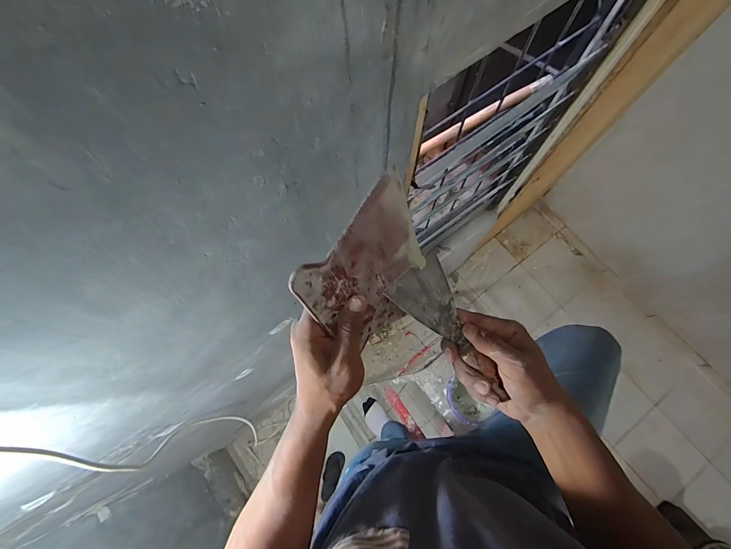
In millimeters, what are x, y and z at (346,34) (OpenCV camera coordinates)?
(-15, -180, 246)

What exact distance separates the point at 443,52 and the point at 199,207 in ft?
0.94

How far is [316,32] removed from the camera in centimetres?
23.2

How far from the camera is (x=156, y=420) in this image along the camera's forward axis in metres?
0.73

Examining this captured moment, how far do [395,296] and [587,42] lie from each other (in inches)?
37.84

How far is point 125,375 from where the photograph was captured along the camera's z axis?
46.5cm

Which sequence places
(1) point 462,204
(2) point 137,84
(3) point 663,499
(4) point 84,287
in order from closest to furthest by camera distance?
(2) point 137,84 < (4) point 84,287 < (1) point 462,204 < (3) point 663,499

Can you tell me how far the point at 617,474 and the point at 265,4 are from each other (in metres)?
0.48

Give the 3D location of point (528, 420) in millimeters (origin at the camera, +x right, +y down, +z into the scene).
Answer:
(170, 153, 341)

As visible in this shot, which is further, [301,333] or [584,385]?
[584,385]

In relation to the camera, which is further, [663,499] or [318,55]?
[663,499]

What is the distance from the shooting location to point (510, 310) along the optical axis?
92.56 inches

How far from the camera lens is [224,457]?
5.712ft

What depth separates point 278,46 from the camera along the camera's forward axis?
221 mm

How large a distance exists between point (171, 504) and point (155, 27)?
163.9cm

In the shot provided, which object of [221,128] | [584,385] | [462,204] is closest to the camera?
[221,128]

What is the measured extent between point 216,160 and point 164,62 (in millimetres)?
83

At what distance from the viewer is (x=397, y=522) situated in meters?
0.32

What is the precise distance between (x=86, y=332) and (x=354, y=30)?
0.38 metres

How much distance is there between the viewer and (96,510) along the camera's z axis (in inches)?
41.21

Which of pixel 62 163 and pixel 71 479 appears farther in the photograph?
pixel 71 479

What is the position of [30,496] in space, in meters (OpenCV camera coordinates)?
(-0.628, 0.415, 0.612)

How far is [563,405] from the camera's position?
12.62 inches
